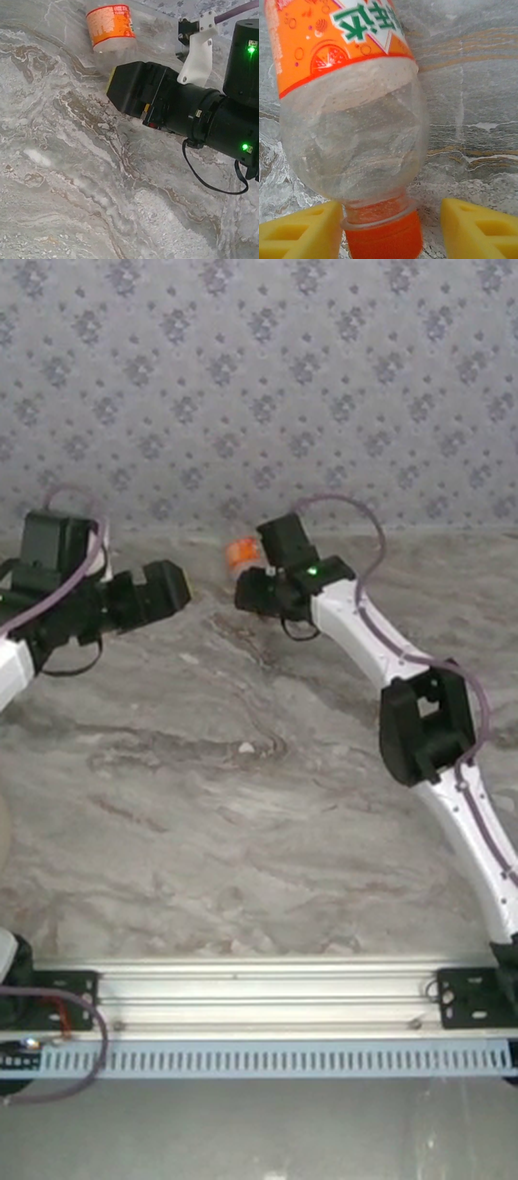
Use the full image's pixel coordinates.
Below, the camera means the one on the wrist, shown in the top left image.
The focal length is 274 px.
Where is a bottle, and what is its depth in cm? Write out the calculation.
Position in the image: (112, 27)
Edge pixels: (88, 31), (131, 23)
Size in pixels = √((131 - 88)² + (31 - 23)²) = 44 px
Actual size ≈ 5.7 cm
Distance from the camera = focal length · actual size / size in pixels = 274 · 5.7 / 44 = 35.5 cm
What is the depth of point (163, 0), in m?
0.465
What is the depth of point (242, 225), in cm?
45.9
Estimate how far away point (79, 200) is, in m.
0.326
